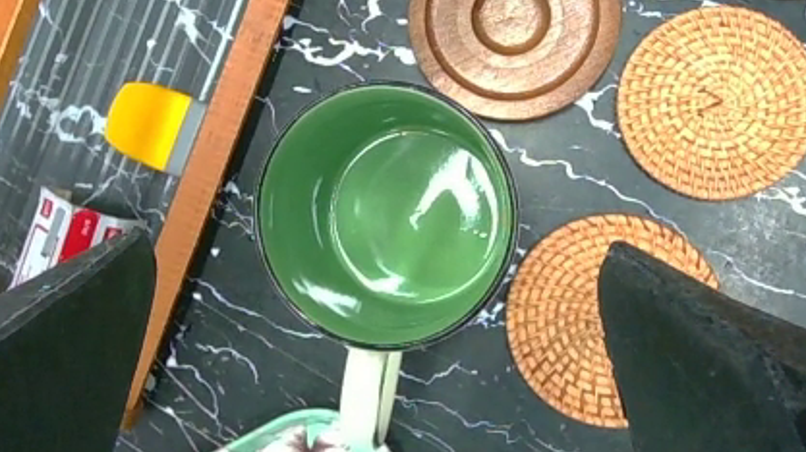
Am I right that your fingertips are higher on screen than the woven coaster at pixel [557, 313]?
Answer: Yes
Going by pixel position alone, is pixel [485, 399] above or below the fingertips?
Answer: Below
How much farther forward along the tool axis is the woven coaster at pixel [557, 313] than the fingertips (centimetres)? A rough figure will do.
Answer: 11
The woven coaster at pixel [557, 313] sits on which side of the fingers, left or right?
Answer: right
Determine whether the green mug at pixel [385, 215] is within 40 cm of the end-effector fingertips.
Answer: Yes
